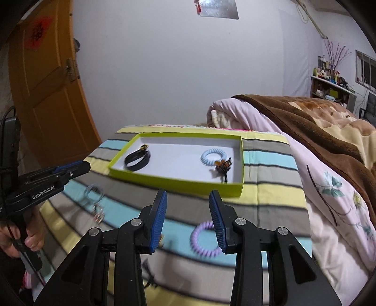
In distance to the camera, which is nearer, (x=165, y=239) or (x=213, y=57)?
(x=165, y=239)

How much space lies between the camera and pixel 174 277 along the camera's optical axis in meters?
0.138

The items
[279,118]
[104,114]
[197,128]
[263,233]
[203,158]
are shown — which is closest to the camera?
[263,233]

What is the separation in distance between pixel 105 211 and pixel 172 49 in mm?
1255

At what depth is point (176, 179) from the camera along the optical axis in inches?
9.24

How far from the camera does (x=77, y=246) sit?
0.049 metres

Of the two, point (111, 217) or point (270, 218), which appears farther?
point (111, 217)

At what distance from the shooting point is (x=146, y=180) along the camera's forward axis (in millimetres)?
260

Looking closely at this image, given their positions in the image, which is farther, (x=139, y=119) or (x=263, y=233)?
(x=139, y=119)

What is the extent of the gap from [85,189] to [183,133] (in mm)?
282

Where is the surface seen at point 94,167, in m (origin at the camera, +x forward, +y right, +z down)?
(0.343, -0.258, 0.027)

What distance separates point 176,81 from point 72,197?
118.9cm

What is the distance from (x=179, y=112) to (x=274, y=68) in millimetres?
1221

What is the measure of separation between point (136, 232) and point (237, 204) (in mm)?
185

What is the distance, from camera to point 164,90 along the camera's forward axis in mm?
1176

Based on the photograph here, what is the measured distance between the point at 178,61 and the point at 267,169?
3.855 ft

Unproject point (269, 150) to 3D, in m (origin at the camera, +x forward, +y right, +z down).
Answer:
(0.306, 0.197, -0.018)

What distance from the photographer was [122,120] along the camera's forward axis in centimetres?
126.0

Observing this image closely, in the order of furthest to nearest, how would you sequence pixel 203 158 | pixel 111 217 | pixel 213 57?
pixel 213 57 → pixel 203 158 → pixel 111 217

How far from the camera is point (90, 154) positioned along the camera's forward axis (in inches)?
15.86

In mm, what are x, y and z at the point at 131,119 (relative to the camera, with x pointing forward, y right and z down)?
(1272, -526, -365)

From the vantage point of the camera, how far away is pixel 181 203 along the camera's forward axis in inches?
9.19

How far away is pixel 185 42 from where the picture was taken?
93.9 cm
